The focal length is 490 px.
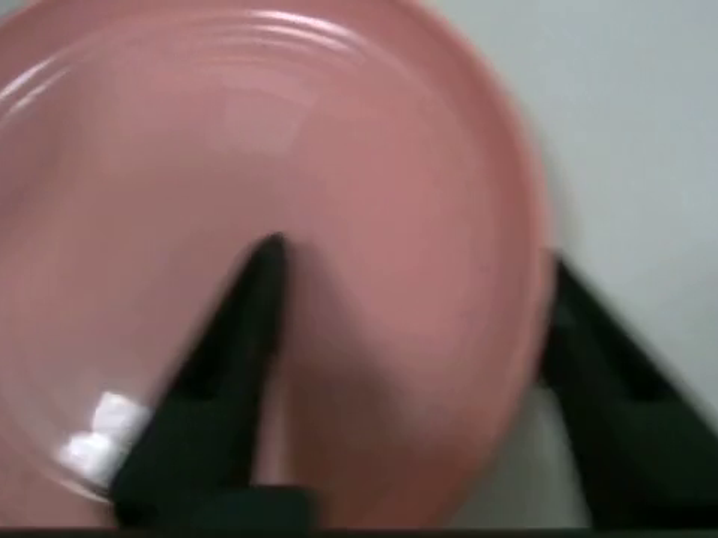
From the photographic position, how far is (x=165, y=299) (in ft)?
0.45

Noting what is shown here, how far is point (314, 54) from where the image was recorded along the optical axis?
0.15m

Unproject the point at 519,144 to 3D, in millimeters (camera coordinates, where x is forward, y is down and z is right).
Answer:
(123, -32, 41)

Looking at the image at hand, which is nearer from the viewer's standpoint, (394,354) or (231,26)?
(394,354)

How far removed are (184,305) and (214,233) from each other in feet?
0.07

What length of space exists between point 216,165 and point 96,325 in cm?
5.8

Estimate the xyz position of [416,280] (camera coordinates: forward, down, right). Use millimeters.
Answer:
(130, 3, 15)

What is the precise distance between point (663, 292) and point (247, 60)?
0.14 metres

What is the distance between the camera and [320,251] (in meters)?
0.14

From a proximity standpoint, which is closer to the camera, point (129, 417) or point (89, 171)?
point (129, 417)

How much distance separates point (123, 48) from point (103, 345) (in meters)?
0.10

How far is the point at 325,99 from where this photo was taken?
148mm

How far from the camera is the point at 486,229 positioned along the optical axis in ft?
0.41

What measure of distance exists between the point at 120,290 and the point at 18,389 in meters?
0.04

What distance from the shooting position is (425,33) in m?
0.14

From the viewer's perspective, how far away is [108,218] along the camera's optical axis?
14.8 centimetres

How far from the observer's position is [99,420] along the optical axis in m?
0.13

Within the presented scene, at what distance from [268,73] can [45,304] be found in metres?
0.10

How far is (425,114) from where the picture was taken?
0.14 metres

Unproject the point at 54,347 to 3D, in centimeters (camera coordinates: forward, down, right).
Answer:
(13.7, 2.2, -8.6)
